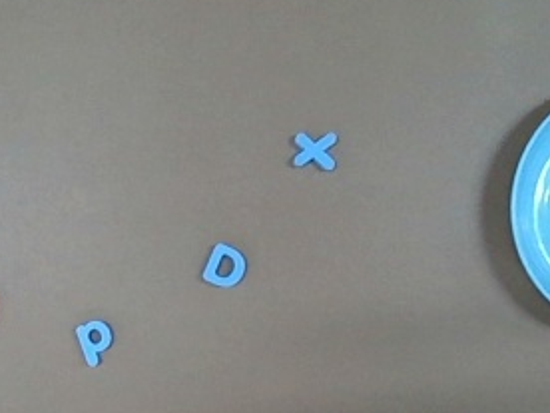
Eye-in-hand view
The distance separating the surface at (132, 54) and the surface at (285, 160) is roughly 147 millimetres.
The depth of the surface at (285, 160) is 628 millimetres.
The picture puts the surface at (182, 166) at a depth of 617 millimetres.
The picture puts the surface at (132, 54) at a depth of 619 millimetres.
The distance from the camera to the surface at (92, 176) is 607 millimetres.
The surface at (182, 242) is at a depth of 612 millimetres.
